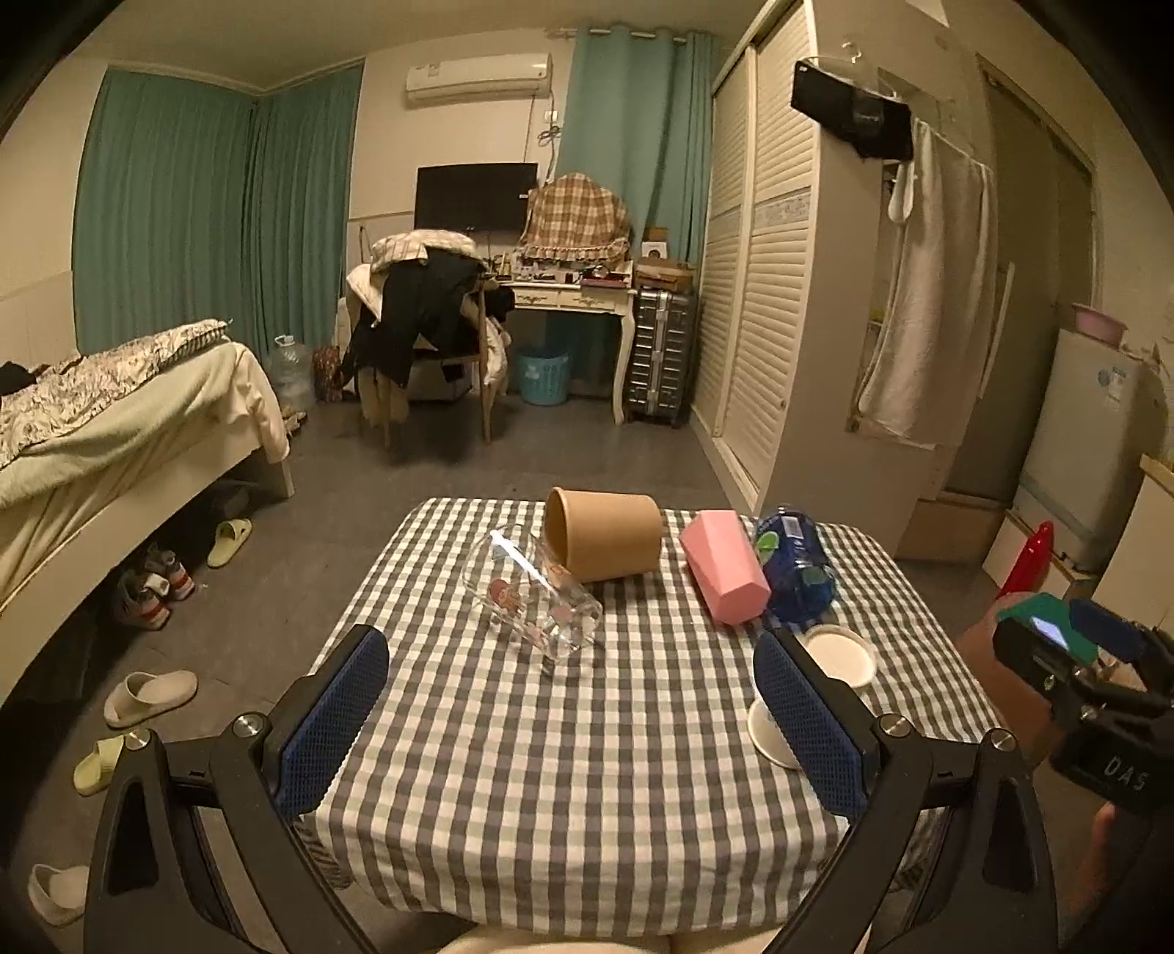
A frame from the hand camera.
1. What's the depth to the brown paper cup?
36.9cm
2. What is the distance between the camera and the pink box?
37.3cm
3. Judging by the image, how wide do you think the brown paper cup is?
7.5cm
